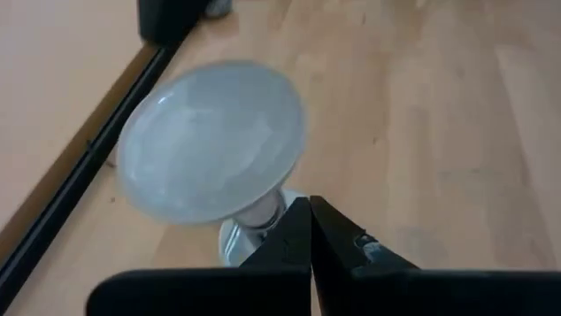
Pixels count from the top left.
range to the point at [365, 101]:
359 millimeters.
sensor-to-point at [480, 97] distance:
335 millimeters.
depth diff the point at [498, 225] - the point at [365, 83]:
-125 millimeters.
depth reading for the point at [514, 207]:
259 millimeters.
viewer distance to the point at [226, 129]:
142 millimeters.
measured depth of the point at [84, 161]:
353 millimeters.
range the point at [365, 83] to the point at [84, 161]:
370 millimeters.
